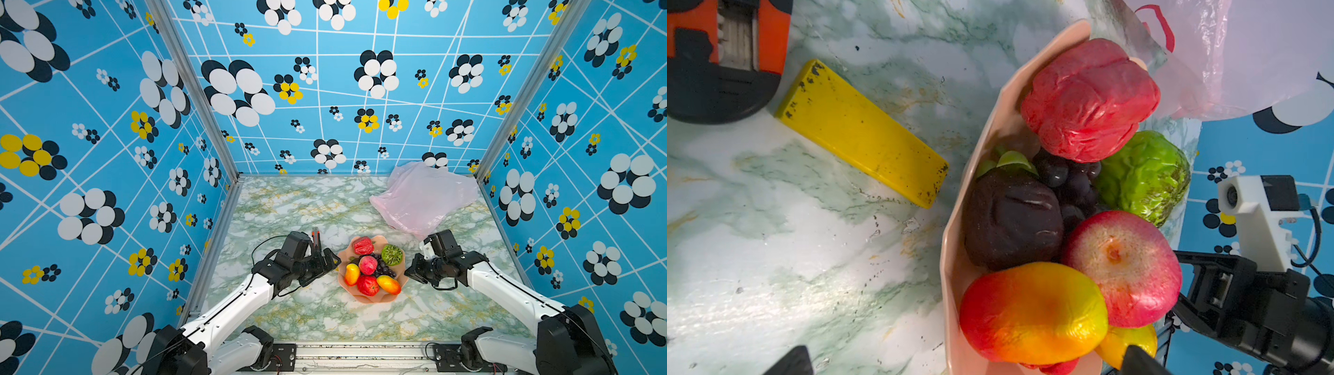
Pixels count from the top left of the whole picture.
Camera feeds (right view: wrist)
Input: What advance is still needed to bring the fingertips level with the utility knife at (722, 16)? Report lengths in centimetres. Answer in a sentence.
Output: For the fingertips to be even with the utility knife at (722, 16), the arm must advance 6.9 cm.
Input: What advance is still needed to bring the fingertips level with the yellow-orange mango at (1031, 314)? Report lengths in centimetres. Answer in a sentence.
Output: For the fingertips to be even with the yellow-orange mango at (1031, 314), the arm must advance 4.0 cm.
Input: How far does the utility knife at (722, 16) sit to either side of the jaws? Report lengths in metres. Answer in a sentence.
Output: Measured sideways from the fingers, the position of the utility knife at (722, 16) is 0.088 m left.
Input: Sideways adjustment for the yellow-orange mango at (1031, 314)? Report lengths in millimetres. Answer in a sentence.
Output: I need to move sideways to line up with the yellow-orange mango at (1031, 314), and the move is 31 mm right.
